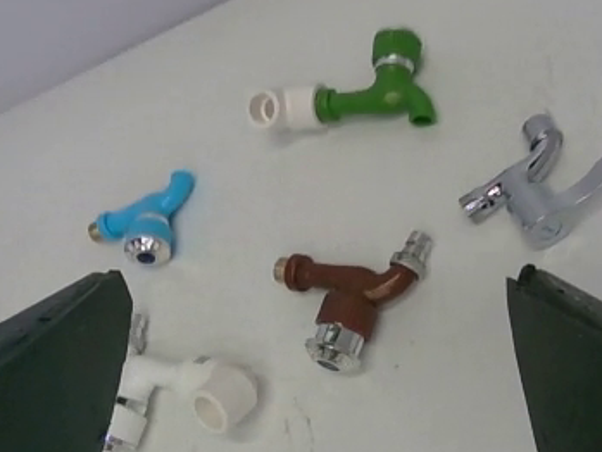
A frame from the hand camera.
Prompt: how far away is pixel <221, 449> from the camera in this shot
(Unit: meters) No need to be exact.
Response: The depth is 0.47m.

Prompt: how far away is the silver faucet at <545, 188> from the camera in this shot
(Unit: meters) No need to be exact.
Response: The depth is 0.41m.

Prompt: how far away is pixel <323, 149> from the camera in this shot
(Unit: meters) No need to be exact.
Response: The depth is 0.55m.

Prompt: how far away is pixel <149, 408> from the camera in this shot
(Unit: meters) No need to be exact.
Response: The depth is 0.52m.

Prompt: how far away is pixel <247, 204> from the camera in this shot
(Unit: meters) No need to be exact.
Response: The depth is 0.56m.

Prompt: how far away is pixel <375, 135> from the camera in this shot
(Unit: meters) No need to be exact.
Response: The depth is 0.52m.

